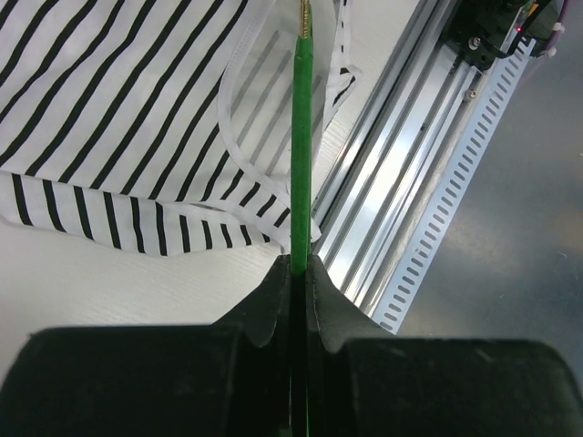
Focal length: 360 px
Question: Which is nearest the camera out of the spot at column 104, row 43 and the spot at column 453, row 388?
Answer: spot at column 453, row 388

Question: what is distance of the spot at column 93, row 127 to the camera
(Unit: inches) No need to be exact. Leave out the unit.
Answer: 10

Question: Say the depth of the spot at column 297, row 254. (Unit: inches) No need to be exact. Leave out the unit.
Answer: 5

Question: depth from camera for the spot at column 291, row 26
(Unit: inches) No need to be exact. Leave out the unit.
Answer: 13

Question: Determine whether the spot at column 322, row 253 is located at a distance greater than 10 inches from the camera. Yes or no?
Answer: yes

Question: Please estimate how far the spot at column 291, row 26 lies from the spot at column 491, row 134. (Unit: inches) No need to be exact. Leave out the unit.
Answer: 10

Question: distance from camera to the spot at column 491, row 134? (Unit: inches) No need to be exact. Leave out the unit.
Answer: 16

